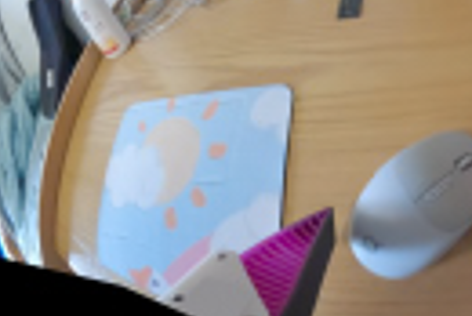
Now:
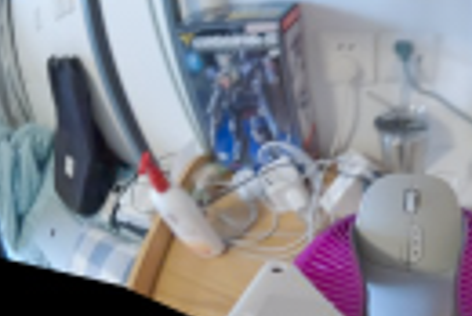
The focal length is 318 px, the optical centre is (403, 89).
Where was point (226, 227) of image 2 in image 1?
[136, 22]
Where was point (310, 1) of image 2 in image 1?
out of view
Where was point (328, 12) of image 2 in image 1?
out of view
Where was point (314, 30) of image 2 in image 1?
out of view
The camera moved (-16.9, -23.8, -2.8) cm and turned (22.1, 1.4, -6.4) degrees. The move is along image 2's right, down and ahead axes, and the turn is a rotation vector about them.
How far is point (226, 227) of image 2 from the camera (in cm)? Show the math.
Same point in image 1: (136, 22)
Lens distortion: too large to triangulate
Estimated depth ≈ 43.2 cm
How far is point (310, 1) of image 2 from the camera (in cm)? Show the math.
Same point in image 1: out of view, so can't triangulate
Estimated depth ≈ 45.5 cm
